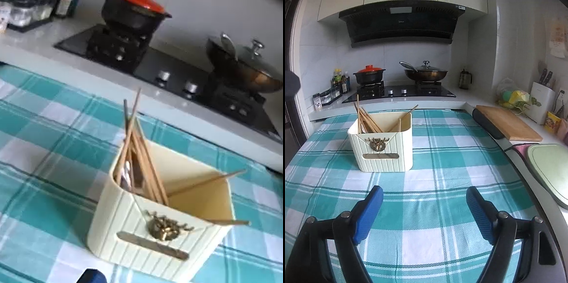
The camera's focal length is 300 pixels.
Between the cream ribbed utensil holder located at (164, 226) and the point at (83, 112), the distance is 42.5 centimetres.
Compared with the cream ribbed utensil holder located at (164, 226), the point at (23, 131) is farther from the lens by 22.3 centimetres.
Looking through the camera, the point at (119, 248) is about 37.3 centimetres away.
